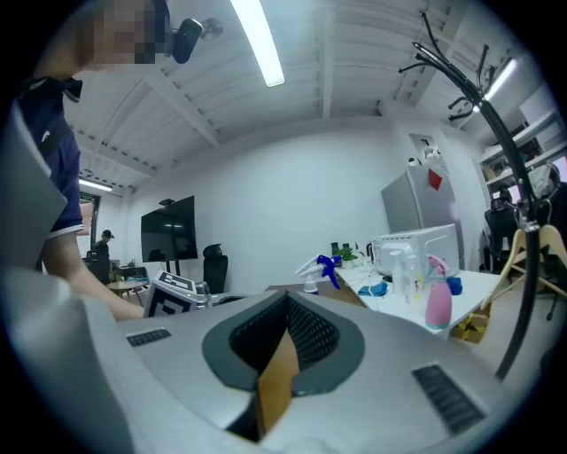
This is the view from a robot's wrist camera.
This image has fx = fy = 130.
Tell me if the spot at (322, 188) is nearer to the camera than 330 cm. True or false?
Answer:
True.
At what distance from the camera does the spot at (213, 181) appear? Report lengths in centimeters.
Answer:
~167.5 cm.
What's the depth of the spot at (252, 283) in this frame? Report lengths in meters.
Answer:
~1.427 m.
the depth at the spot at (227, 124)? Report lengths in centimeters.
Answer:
~156.1 cm.
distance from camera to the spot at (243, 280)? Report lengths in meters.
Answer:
~1.452 m.
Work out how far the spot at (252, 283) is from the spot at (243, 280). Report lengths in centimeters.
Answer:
~12.4 cm.
